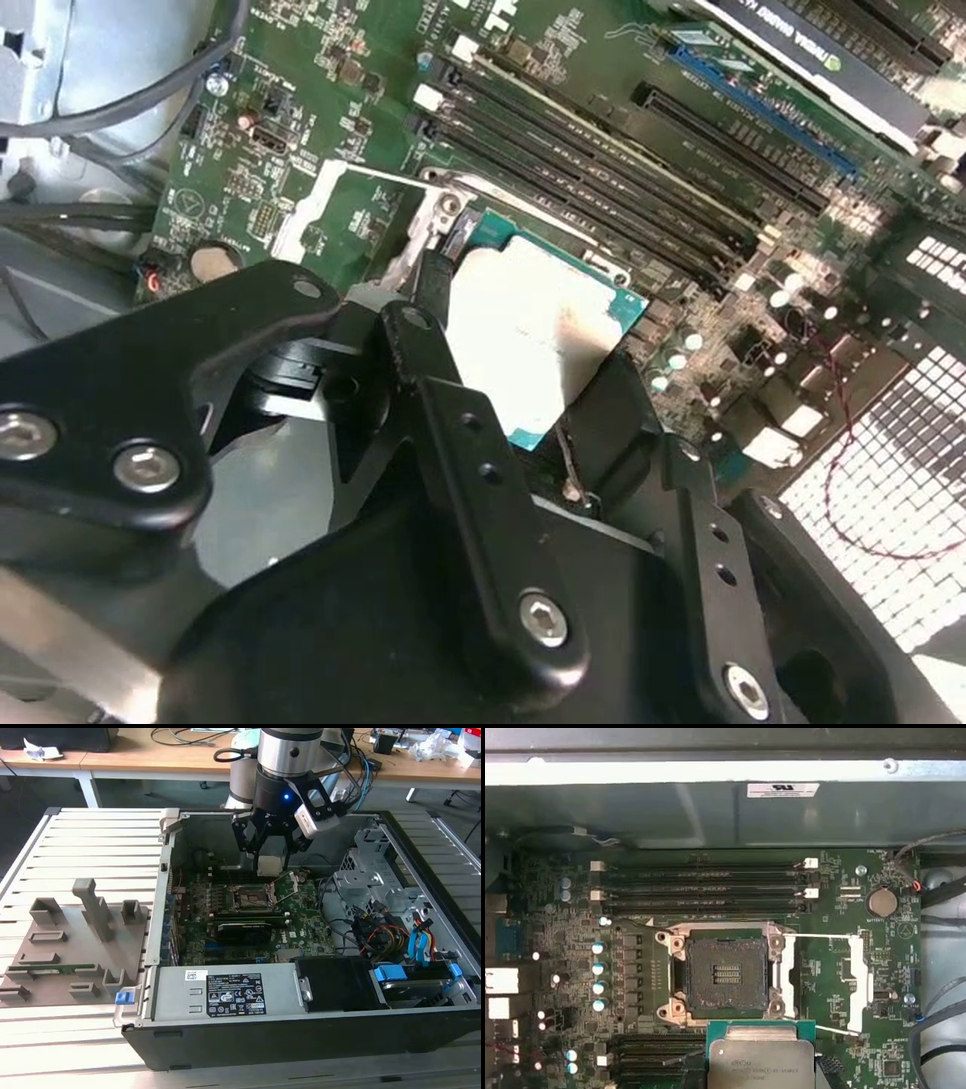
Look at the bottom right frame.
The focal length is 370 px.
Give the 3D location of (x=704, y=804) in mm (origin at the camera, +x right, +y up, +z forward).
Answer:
(-10, 50, 182)

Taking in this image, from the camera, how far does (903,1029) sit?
264 mm

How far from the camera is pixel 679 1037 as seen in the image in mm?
267

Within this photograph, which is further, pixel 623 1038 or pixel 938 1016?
pixel 623 1038

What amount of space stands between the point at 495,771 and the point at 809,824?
6.05 inches

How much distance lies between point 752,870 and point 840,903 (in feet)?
0.230

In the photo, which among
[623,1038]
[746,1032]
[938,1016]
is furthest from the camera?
[623,1038]

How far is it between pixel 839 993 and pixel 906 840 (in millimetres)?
119

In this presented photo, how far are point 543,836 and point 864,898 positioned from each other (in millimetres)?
224

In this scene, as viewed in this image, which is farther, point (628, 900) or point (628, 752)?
point (628, 900)

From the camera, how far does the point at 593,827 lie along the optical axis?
23.0cm

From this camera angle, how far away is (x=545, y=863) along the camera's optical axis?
10.99 inches

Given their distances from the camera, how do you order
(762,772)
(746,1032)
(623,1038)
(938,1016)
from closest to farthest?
(762,772), (746,1032), (938,1016), (623,1038)

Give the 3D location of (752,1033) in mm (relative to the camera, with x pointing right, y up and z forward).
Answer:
(11, -51, 148)

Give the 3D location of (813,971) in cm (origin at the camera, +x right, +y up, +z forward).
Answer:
(6.6, -4.6, 26.9)

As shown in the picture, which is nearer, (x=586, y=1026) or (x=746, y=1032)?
(x=746, y=1032)

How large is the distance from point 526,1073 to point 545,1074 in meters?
0.013

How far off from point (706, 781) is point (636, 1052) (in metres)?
0.213

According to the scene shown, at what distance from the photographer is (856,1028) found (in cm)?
26.6

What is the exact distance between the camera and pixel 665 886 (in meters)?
0.274

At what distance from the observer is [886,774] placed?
12.2 centimetres

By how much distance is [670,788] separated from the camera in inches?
6.34

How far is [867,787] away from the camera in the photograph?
155 millimetres
